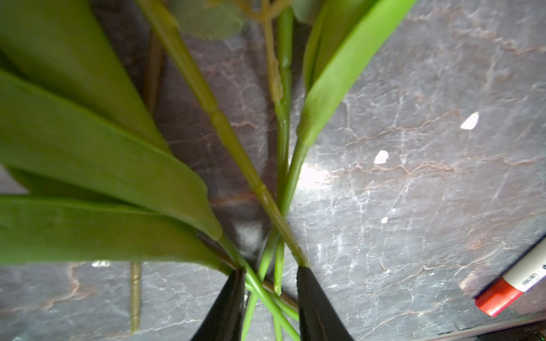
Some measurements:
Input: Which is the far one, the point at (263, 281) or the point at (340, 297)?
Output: the point at (340, 297)
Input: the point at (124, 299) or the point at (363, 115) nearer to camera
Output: the point at (363, 115)
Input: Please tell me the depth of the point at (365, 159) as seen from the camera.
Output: about 0.094 m
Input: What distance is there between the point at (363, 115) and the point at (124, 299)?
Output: about 0.151 m
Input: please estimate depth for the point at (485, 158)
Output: about 0.110 m
